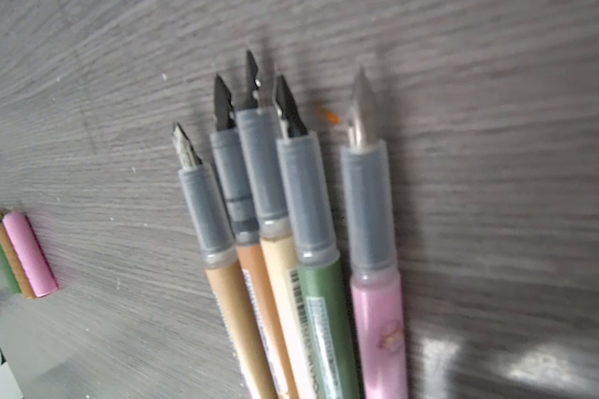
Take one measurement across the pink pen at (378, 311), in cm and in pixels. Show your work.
True size ~ 1.2 cm
Edge pixels: (354, 314), (403, 310)
Size in pixels = sqrt((403 - 354)**2 + (314 - 310)**2) = 49 px
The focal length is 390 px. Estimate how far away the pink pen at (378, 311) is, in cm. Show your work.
Depth = focal length * true size / size in pixels = 390 * 1.2 / 49 = 9.6 cm
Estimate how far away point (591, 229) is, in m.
0.068
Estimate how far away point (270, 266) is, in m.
0.108
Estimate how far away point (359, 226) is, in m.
0.086
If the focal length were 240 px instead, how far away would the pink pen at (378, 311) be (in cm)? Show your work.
Depth = focal length * true size / size in pixels = 240 * 1.2 / 49 = 5.9 cm
